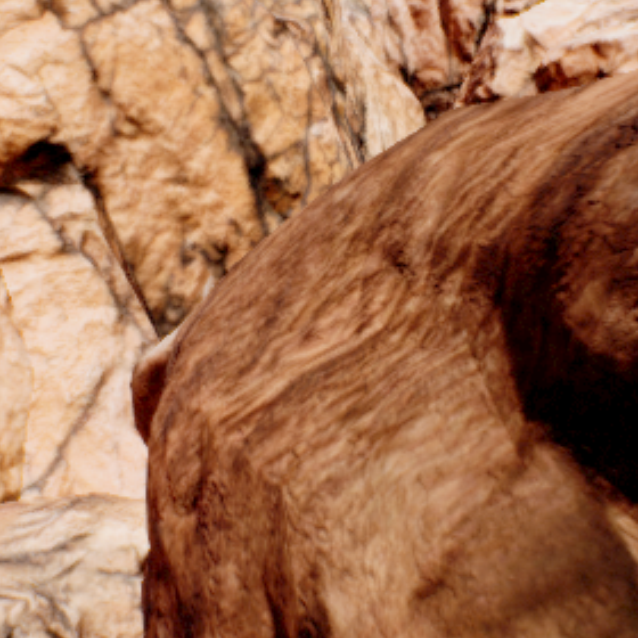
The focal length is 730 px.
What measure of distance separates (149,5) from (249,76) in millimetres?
4439

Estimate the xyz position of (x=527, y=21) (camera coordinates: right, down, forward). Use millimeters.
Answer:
(9354, -13339, 31040)

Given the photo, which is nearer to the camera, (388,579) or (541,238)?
(388,579)

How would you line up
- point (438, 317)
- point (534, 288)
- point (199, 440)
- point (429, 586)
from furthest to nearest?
point (199, 440) > point (438, 317) > point (534, 288) > point (429, 586)

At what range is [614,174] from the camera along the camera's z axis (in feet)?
11.4

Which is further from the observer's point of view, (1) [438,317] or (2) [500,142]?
(2) [500,142]

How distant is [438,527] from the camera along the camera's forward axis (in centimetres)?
335

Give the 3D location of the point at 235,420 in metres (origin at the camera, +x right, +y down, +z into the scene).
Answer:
(-0.54, 0.65, 4.97)

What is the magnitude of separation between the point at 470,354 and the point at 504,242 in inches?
27.3

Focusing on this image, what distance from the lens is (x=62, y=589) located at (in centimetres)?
1545

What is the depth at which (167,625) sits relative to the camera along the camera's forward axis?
19.5ft

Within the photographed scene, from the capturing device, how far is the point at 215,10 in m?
26.5

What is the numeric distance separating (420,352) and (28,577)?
43.6ft

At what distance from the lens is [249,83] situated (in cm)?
2770

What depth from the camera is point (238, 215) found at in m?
28.4

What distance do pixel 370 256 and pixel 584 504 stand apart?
9.02 ft

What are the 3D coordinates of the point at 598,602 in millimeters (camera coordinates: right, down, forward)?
(1097, 1094, 2899)

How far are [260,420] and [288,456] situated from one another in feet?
1.58

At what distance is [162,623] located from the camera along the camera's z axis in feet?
19.8

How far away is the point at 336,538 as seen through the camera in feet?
12.6

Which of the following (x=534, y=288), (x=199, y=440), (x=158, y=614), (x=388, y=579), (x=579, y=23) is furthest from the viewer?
(x=579, y=23)

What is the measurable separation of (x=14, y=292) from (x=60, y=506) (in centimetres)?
796

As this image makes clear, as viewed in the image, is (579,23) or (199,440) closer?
(199,440)
